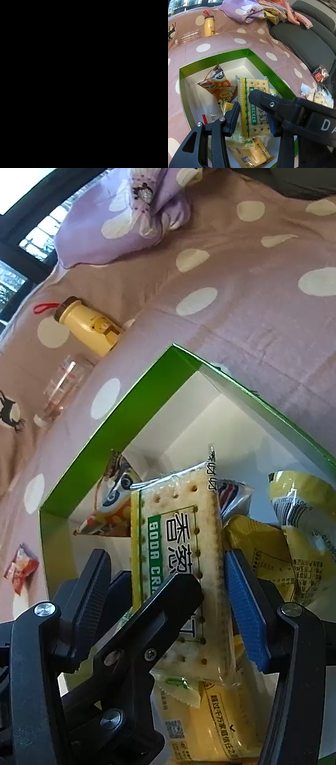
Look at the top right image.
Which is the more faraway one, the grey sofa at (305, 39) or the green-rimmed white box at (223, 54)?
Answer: the grey sofa
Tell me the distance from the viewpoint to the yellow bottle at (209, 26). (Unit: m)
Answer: 0.326 metres
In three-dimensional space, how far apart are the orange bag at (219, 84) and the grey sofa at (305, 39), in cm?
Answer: 74.0 centimetres
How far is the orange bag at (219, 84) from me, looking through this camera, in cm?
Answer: 15.0 centimetres
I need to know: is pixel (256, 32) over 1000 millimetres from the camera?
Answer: no
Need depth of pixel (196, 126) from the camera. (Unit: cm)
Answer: 5.6 centimetres
